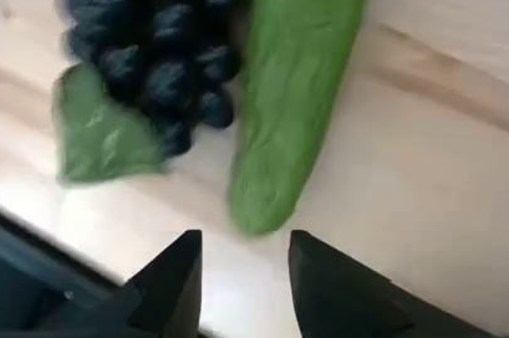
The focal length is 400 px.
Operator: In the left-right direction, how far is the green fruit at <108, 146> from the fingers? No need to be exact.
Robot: 5 centimetres to the left
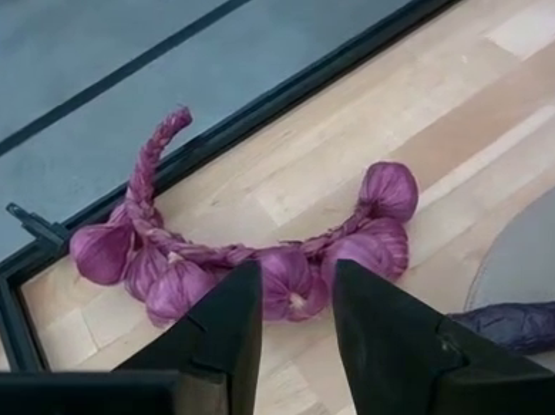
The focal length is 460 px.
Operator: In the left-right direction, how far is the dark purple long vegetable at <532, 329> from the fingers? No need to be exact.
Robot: 17 centimetres to the right
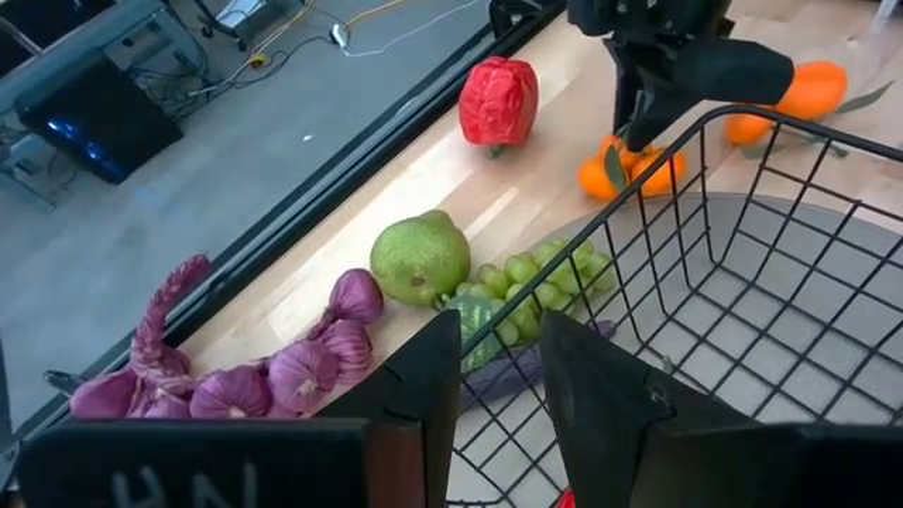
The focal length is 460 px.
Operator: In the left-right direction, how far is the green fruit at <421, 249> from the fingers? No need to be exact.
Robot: 4 centimetres to the left
